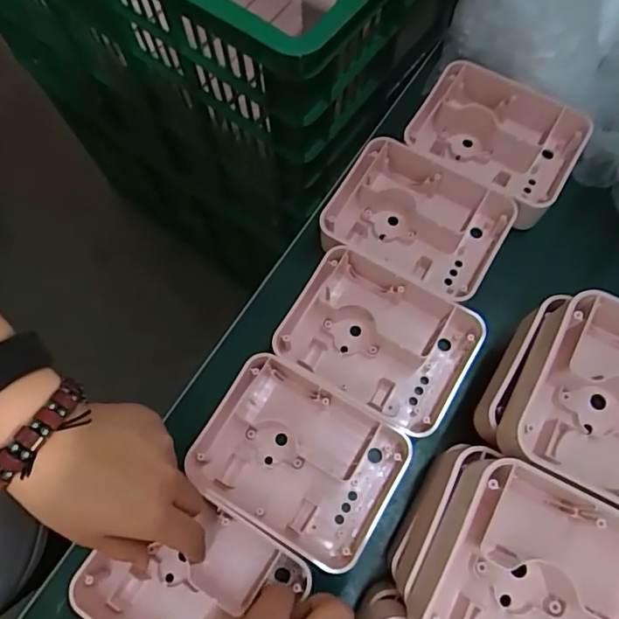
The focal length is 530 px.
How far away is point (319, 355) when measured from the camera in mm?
406

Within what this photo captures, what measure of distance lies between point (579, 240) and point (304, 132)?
29.2 centimetres

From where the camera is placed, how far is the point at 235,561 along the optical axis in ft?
1.193

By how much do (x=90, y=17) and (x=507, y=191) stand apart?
19.61 inches

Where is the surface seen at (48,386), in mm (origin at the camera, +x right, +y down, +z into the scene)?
(-139, 41, 284)

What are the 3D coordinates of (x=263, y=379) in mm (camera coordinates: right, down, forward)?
(-34, 52, 394)

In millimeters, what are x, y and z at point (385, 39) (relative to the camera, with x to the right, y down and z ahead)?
(77, -275, 546)

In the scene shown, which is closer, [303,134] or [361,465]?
[361,465]

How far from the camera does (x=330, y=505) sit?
0.374 meters

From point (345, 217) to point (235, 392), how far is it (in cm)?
17.4

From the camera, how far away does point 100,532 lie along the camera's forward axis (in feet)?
0.954

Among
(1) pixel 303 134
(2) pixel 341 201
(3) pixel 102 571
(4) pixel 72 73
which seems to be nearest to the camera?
(3) pixel 102 571

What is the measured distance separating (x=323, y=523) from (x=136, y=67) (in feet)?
1.844

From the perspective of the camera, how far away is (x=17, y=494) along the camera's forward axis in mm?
273

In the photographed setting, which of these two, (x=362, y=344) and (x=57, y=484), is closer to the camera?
(x=57, y=484)

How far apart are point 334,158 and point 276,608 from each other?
48.6 cm

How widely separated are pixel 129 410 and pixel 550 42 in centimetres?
40.9

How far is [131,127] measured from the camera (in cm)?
81.1

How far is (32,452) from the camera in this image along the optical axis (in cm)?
26.4

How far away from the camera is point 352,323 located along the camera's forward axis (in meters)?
0.414

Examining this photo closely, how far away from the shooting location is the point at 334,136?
583mm

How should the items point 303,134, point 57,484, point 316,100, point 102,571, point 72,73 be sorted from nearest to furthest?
point 57,484 < point 102,571 < point 316,100 < point 303,134 < point 72,73

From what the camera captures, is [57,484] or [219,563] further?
[219,563]
